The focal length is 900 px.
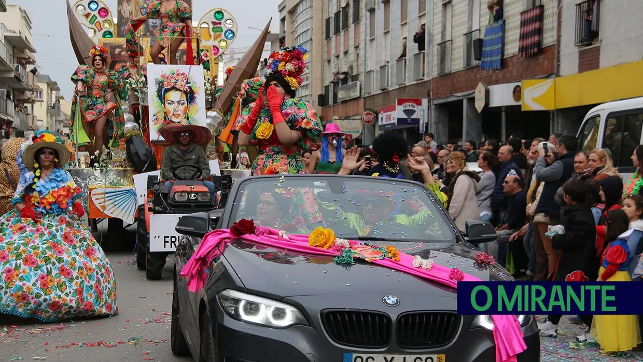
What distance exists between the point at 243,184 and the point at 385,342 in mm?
2133

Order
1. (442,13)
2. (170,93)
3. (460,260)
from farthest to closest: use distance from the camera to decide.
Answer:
(442,13) > (170,93) > (460,260)

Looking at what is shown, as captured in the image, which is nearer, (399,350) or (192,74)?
(399,350)

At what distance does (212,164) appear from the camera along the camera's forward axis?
49.2 feet

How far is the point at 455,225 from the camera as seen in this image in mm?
6047

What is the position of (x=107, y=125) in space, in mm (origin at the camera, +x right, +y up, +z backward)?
(-3940, 1017, -16562)

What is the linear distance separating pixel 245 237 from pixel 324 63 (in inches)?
1842

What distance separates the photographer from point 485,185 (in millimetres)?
11477

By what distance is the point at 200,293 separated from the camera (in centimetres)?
529

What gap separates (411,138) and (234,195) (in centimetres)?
2919

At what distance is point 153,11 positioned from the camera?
1622 centimetres

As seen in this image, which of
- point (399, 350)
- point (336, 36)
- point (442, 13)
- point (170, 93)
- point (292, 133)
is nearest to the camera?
point (399, 350)

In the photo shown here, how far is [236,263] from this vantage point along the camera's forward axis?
504 centimetres

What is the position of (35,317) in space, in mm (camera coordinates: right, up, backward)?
(-2596, -1234, -8148)

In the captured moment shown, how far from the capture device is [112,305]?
863 cm

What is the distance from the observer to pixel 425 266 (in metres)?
4.96

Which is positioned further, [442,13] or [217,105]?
[442,13]

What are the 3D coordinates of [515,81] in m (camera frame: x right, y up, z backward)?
(5.09, 2.61, -23.62)

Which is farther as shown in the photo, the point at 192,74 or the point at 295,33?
the point at 295,33

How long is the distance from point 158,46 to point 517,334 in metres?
12.3

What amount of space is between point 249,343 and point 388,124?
2818cm

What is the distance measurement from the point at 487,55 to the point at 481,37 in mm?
1321

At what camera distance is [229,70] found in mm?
21203
